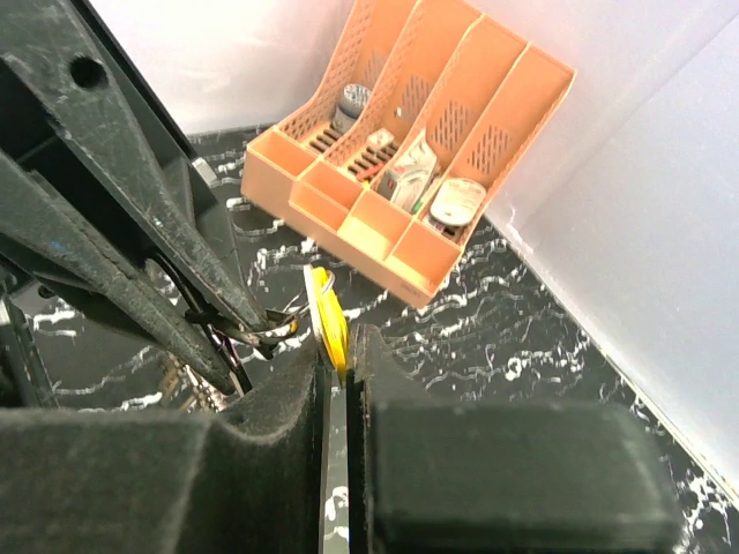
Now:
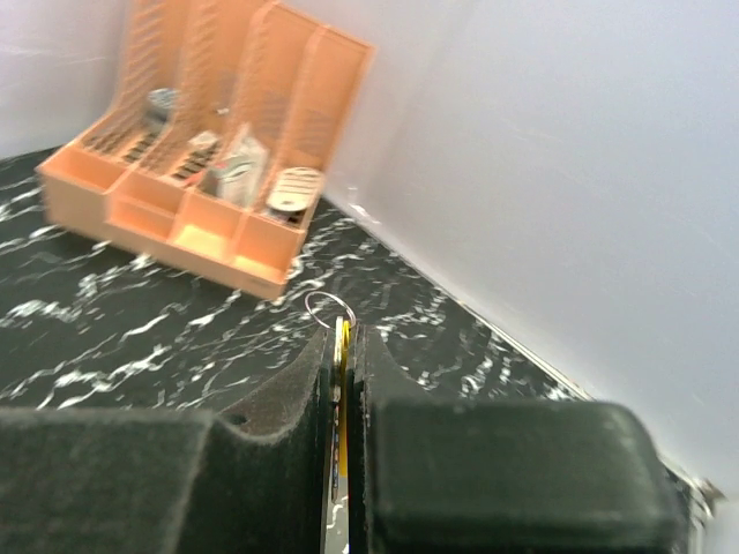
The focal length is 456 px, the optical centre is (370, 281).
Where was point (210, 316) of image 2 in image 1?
[358, 311]
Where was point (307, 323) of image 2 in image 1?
[446, 339]
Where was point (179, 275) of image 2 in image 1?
[339, 265]
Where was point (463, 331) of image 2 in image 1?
[604, 387]
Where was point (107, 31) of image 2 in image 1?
[322, 28]
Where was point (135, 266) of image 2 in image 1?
[304, 248]
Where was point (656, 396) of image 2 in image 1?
out of view
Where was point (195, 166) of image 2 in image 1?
[367, 163]
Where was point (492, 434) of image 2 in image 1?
on the gripper
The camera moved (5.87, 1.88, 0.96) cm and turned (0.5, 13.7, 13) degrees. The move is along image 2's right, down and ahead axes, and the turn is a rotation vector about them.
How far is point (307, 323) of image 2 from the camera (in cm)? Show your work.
In image 1: (446, 339)
Lens distortion: small
Corrected for the turn = (446, 339) rotated by (-0.5, -13.7, -13) degrees = (349, 336)
Parallax in x = 349 - 307 = 42 px
Pixels from centre = 349 - 370 = -21 px
Depth = (focal length * move right - pixels from centre * move ahead) / parallax = (456 * 5.87 - (-21) * 0.96) / 42 = (2676.72 - (-20.16)) / 42 = 2696.88 / 42 = 64.2 cm
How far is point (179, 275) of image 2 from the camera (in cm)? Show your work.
In image 1: (339, 265)
Lens distortion: small
Corrected for the turn = (339, 265) rotated by (-0.5, -13.7, -13) degrees = (224, 289)
Parallax in x = 224 - 179 = 45 px
Pixels from centre = 224 - 370 = -146 px
Depth = (focal length * move right - pixels from centre * move ahead) / parallax = (456 * 5.87 - (-146) * 0.96) / 45 = (2676.72 - (-140.16)) / 45 = 2816.88 / 45 = 62.6 cm
